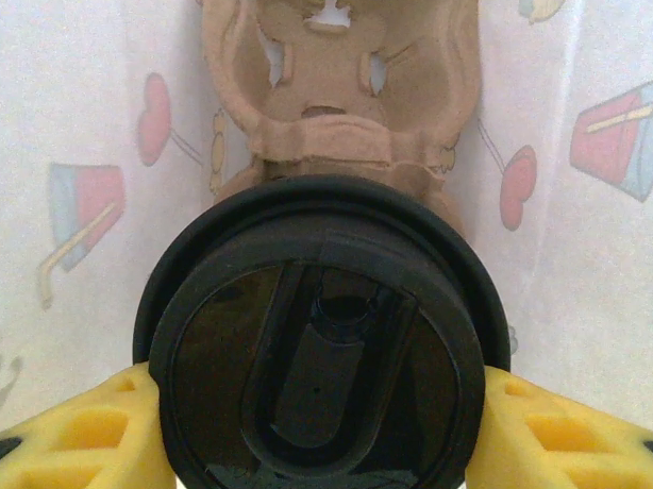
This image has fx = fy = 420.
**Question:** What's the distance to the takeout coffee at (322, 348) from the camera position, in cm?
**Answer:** Roughly 8 cm.

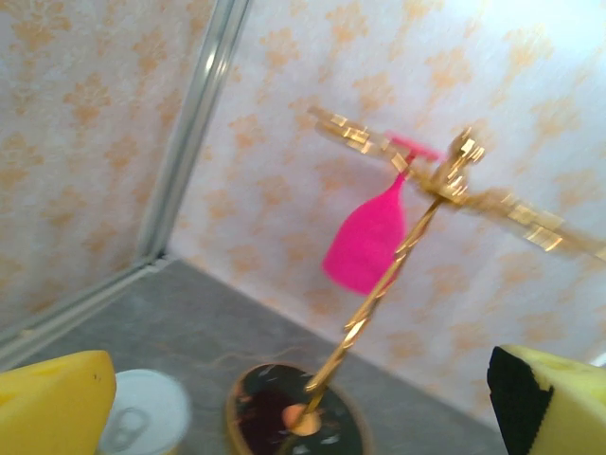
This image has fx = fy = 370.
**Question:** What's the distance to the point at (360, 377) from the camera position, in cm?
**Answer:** Roughly 52 cm.

